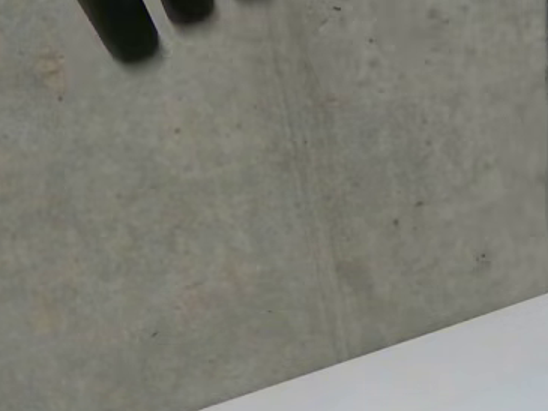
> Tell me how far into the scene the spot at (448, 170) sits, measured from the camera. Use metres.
0.745 m
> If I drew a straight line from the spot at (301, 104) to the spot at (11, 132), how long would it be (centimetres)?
31.0 cm
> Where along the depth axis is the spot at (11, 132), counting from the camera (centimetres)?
64.6 cm
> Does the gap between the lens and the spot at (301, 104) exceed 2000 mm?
No
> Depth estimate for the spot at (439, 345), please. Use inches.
28.0 in
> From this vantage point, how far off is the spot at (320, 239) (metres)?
0.721 m
